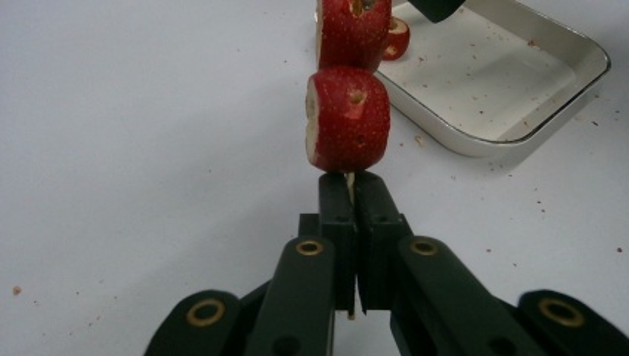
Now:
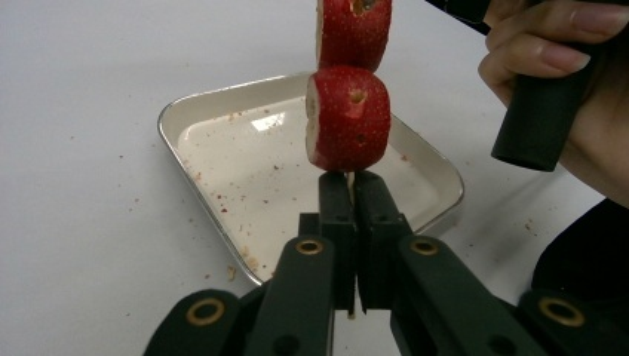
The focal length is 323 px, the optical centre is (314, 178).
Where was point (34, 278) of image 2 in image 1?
[270, 152]
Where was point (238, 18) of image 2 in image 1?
out of view
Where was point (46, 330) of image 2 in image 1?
[299, 186]
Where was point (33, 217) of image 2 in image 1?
[243, 111]
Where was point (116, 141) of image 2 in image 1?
[274, 50]
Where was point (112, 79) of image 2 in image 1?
out of view
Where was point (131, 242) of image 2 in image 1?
hidden
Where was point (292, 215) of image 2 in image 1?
[452, 96]
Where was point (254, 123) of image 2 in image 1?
hidden
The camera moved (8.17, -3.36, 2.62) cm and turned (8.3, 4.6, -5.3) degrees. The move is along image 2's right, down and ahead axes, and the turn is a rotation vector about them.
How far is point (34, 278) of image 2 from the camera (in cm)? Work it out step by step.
Same point in image 1: (270, 152)
Lens distortion: small
Without the rotation = (270, 152) rotated by (-8.3, -4.6, 5.3) degrees = (244, 194)
Shift in x = 244 - 34 = 210 px
Pixels from centre = 244 - 314 = -70 px
Depth = (focal length × move right - pixels from centre × move ahead) / shift = (323 × 8.17 - (-70) × 2.62) / 210 = (2638.91 - (-183.4)) / 210 = 2822.31 / 210 = 13.4 cm
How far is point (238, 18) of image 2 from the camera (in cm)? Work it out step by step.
Same point in image 1: out of view, so can't triangulate
Estimated depth ≈ 33.8 cm
